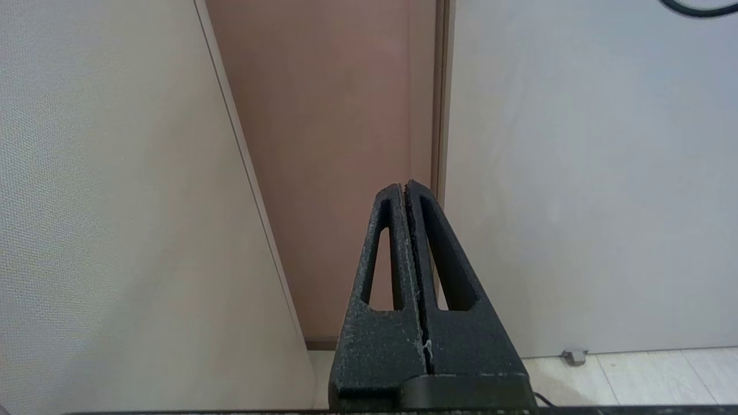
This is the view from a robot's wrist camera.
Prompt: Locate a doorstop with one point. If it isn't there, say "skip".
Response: (573, 356)

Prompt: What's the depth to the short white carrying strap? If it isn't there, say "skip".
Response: skip

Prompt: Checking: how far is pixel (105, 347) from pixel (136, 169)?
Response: 5.2 inches

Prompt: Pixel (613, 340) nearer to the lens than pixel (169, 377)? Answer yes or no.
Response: No

